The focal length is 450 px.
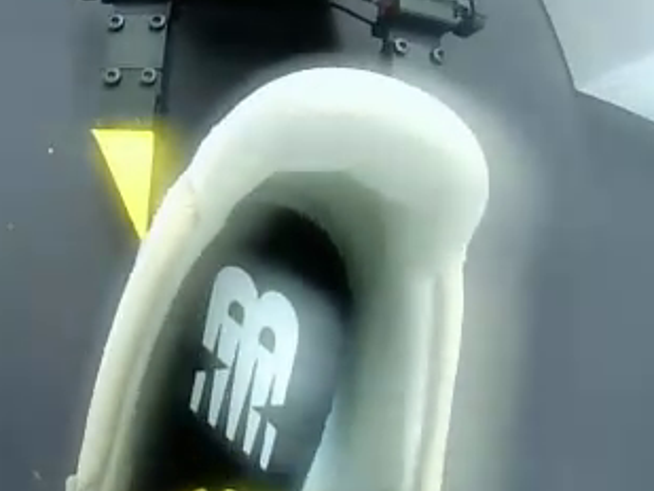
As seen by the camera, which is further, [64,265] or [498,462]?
[498,462]

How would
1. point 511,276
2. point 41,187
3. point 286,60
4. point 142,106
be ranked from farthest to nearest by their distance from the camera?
point 511,276, point 286,60, point 41,187, point 142,106

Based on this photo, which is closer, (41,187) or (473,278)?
(41,187)

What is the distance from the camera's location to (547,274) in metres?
0.214

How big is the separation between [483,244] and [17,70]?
8.64 inches

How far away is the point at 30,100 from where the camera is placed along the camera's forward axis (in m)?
0.149

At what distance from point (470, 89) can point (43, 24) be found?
20.2cm

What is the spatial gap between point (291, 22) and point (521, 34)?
14.5cm

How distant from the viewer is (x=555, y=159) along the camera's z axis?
0.740 ft

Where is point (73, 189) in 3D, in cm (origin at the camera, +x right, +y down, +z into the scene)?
(-9.4, -2.5, 15.0)

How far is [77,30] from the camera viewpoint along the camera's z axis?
15.8cm

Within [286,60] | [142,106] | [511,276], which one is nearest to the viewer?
[142,106]

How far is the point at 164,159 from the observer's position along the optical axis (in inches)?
6.37

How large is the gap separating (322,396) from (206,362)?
0.121 feet

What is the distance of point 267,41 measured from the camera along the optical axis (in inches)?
7.15

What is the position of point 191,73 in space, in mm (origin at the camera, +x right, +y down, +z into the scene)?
(-51, -73, 170)

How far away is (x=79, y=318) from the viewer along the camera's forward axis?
145 millimetres

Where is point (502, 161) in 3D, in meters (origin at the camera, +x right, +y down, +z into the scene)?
(0.090, -0.044, 0.212)

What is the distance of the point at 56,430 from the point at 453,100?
22.9 centimetres

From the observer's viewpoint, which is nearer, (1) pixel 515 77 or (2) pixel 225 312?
(2) pixel 225 312

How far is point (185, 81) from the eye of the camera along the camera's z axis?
0.169 metres

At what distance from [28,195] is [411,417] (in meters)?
0.154

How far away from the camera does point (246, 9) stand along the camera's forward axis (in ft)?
0.595
